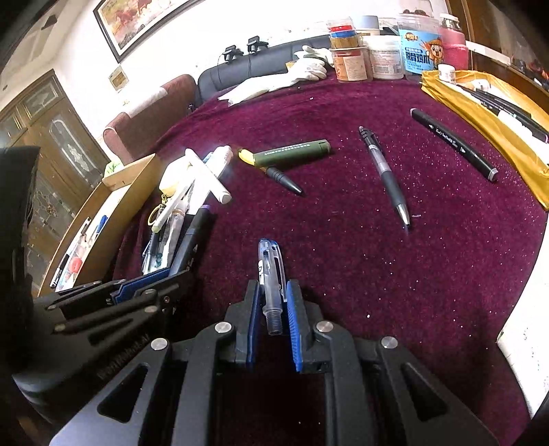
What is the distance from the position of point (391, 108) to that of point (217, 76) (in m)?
1.605

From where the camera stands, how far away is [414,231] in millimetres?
123

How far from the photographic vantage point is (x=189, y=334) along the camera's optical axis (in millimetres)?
129

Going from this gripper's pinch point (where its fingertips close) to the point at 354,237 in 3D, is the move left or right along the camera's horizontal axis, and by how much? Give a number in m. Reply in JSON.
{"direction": "right", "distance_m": 0.055}

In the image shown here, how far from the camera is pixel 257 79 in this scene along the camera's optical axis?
1.876 feet

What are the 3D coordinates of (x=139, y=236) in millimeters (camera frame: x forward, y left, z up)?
(220, 163, -7)

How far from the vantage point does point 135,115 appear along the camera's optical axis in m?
1.049

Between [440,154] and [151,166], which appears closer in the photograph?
[440,154]

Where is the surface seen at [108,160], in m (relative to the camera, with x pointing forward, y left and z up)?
(2.447, 2.630, 1.122)

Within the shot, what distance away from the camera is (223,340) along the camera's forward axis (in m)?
0.072

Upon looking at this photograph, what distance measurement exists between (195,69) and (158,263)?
2073mm

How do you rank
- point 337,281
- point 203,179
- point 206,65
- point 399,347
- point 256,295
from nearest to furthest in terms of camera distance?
point 399,347, point 256,295, point 337,281, point 203,179, point 206,65

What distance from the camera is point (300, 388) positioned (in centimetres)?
8.9

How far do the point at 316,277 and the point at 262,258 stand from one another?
38 millimetres

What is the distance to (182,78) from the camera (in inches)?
54.63

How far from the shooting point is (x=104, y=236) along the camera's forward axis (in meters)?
0.194

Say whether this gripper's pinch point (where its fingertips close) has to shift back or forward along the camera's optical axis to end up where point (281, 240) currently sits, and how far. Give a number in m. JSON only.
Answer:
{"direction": "forward", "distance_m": 0.027}

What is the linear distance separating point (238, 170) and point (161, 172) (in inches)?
6.21

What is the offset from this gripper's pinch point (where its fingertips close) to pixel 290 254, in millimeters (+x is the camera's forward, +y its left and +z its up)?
(17, -11, 20)

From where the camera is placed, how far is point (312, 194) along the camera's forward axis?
0.577 feet

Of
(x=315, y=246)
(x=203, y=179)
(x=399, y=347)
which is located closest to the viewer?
(x=399, y=347)

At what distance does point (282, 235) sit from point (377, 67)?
1.434ft

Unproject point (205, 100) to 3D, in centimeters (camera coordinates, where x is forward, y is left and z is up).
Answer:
(142.6, 56.3, 107.3)

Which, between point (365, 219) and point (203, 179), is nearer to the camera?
point (365, 219)

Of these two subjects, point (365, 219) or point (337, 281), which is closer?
point (337, 281)

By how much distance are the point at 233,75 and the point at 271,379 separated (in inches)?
68.47

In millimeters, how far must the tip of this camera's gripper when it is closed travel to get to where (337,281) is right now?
39
